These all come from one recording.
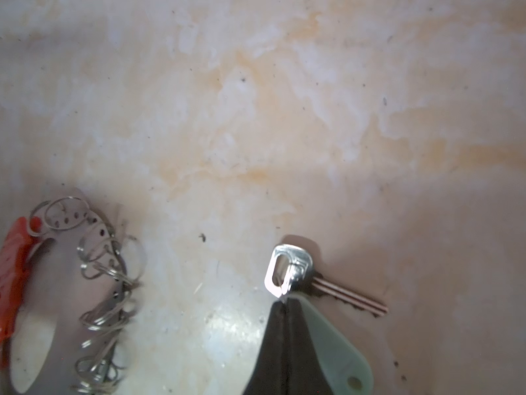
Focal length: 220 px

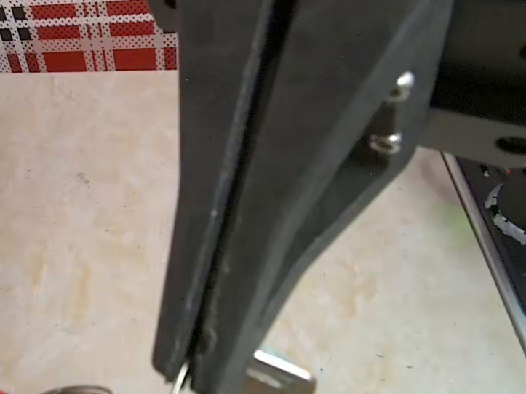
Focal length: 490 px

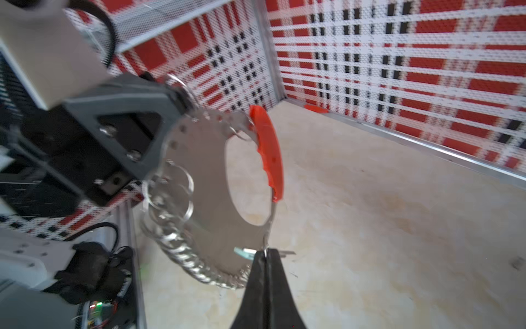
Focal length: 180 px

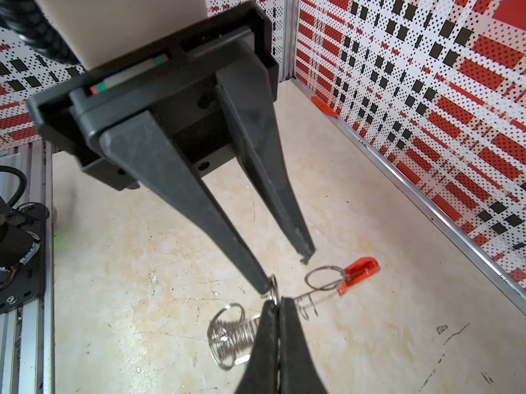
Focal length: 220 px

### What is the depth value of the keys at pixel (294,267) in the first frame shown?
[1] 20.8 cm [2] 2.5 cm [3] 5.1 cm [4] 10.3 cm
[4]

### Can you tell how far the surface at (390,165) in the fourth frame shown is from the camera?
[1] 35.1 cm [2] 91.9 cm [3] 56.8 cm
[3]

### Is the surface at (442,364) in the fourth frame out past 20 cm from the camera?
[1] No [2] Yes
[2]

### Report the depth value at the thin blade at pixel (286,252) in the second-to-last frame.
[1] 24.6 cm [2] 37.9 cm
[2]

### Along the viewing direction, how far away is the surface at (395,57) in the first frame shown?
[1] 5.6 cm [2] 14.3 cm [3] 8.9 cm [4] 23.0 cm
[3]

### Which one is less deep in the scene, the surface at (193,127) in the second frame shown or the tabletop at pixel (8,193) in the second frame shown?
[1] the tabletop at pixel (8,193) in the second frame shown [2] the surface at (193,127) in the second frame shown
[2]

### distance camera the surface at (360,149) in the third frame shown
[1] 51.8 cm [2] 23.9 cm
[1]

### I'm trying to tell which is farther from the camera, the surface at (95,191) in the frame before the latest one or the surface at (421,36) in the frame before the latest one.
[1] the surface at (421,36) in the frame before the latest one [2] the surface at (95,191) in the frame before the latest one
[1]

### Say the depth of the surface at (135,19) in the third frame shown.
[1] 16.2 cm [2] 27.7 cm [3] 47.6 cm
[3]

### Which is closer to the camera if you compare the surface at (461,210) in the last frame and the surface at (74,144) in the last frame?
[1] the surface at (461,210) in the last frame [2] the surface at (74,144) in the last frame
[2]

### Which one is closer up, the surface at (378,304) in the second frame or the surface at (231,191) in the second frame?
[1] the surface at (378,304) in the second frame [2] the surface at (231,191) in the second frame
[2]

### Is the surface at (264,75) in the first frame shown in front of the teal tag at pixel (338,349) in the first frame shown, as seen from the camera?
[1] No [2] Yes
[1]

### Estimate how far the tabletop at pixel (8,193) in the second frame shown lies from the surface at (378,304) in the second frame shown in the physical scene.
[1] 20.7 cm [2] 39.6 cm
[2]

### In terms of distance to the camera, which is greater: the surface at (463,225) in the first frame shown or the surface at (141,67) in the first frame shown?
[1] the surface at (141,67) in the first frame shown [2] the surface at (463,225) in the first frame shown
[1]

